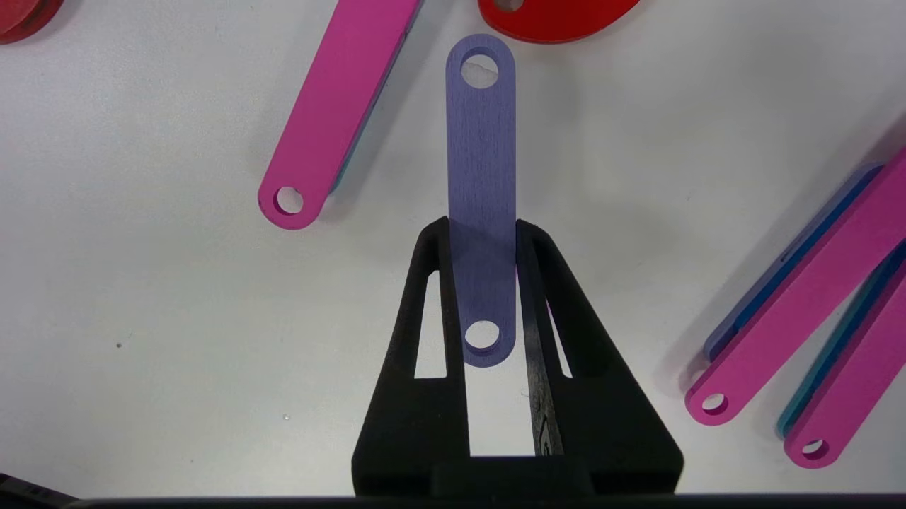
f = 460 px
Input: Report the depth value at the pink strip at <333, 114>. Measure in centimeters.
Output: 14 cm
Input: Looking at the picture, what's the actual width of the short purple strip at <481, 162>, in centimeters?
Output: 2 cm
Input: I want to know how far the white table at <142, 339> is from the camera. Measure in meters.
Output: 0.18 m
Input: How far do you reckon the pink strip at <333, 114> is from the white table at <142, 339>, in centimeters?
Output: 12 cm
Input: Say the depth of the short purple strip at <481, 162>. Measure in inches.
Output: 5 in
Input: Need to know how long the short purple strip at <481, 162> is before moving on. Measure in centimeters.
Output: 9 cm
